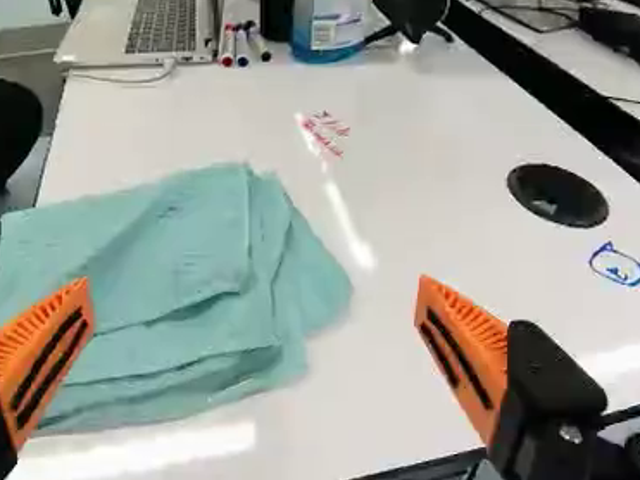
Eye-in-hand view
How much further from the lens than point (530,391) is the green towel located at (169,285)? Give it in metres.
0.175 metres.

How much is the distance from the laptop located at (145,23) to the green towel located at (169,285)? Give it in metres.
0.512 metres.

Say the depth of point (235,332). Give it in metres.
0.280 metres.

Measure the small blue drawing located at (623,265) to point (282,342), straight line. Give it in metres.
0.300 metres.

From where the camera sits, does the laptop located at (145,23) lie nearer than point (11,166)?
Yes.

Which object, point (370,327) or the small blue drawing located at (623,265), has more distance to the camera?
The small blue drawing located at (623,265).

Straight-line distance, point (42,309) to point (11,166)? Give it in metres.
0.881 metres.

